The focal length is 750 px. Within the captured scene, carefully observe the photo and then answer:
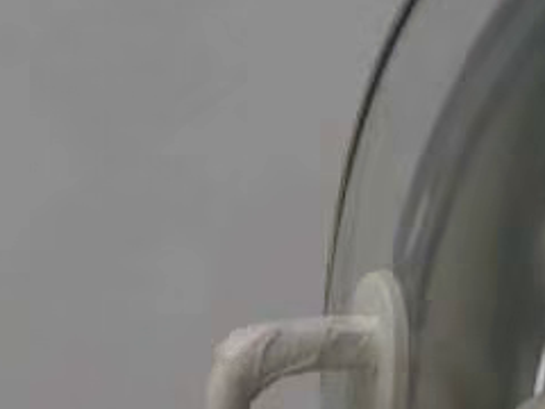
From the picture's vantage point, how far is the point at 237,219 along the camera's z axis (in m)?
0.52

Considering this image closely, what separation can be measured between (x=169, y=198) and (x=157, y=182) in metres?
0.01

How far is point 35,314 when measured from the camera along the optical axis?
482mm

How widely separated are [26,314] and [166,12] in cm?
22.9

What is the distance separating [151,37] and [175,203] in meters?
0.12

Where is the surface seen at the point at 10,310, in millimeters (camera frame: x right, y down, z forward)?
(-176, 70, 479)

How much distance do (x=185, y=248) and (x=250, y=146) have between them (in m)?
0.08

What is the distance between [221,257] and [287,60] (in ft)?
0.48

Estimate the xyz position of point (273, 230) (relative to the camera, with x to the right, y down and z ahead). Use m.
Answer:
(-0.001, 0.019, 0.519)

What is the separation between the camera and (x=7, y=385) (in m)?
0.47

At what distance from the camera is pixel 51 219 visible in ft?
1.62

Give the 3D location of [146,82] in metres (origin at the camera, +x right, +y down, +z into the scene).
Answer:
(-0.088, -0.082, 0.519)

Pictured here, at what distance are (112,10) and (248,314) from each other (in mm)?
229

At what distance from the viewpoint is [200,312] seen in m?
0.50

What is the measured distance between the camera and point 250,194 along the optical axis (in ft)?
1.71

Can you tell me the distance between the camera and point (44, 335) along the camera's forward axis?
1.578ft

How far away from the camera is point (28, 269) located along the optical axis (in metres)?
0.48

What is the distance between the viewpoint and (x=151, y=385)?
490mm
